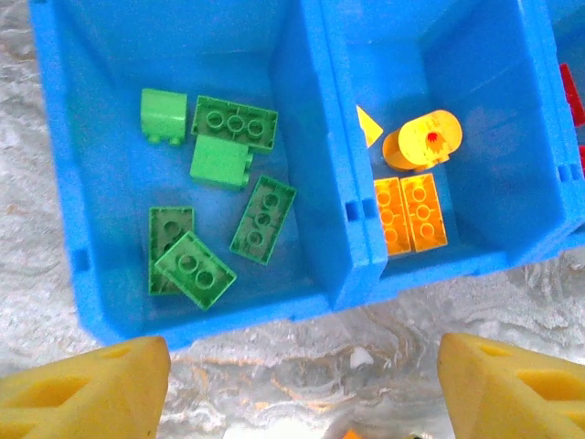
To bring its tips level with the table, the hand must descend 210 mm.
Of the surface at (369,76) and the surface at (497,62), the surface at (497,62) is higher.
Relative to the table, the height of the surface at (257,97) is 0 mm.
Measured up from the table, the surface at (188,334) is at 56 mm.
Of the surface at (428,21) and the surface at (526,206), the surface at (526,206) is higher.
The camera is 303 mm above the table.
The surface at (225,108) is 18 mm above the table.
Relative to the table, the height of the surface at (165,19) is 50 mm.
